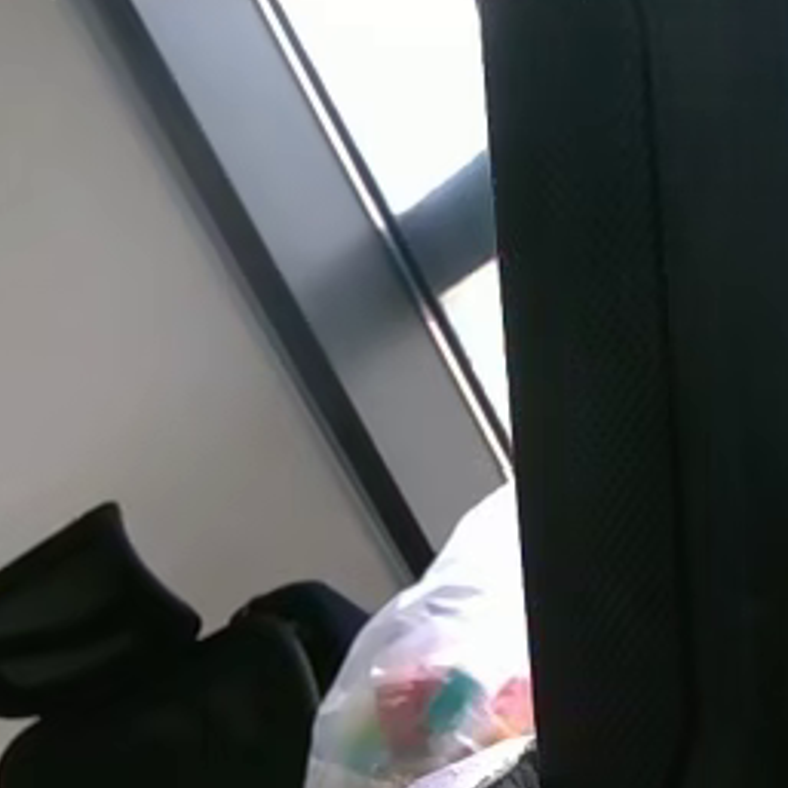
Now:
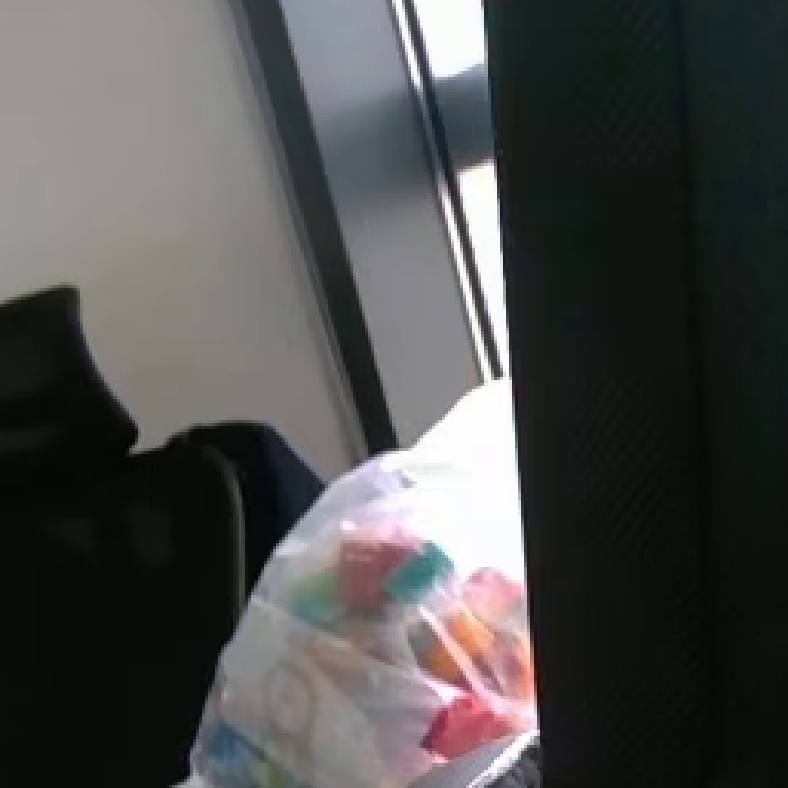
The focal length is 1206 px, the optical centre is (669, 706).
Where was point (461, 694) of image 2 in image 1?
out of view
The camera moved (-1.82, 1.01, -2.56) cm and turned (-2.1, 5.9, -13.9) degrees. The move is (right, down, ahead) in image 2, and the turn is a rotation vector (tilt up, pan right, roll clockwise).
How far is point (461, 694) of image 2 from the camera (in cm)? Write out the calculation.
Match in image 1: out of view, so can't triangulate
Depth: about 47.0 cm
